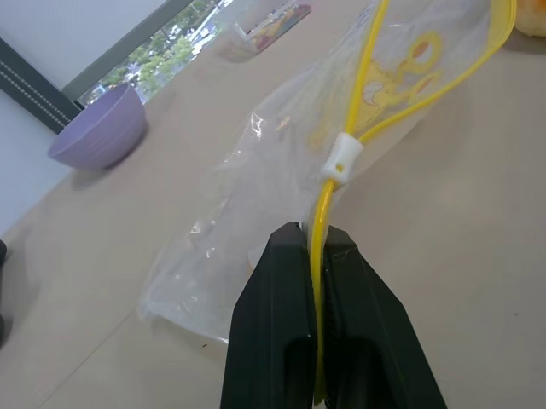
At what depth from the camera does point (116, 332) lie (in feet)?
0.605

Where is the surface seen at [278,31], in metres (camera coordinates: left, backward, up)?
(-0.007, -0.364, 0.191)

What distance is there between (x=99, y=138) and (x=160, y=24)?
1.597 feet

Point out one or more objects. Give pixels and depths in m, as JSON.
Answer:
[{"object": "white slider", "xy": [342, 157], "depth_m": 0.076}]

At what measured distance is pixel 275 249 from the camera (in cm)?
7.4

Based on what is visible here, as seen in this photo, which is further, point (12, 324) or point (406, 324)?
point (12, 324)

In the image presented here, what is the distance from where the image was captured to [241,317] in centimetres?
6.3

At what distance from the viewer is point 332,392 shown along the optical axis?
0.066 m

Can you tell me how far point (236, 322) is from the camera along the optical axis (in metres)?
0.062

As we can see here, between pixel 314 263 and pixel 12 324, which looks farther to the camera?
pixel 12 324

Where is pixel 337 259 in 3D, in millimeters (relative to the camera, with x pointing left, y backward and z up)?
(-14, -70, -11)

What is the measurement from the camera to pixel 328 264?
0.069 metres

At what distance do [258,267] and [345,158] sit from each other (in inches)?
1.24

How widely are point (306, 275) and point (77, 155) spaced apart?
0.393 metres

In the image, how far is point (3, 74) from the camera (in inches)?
23.24

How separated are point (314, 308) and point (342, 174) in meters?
0.031

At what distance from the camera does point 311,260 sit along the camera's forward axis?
0.072 metres

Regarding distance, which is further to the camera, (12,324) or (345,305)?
(12,324)
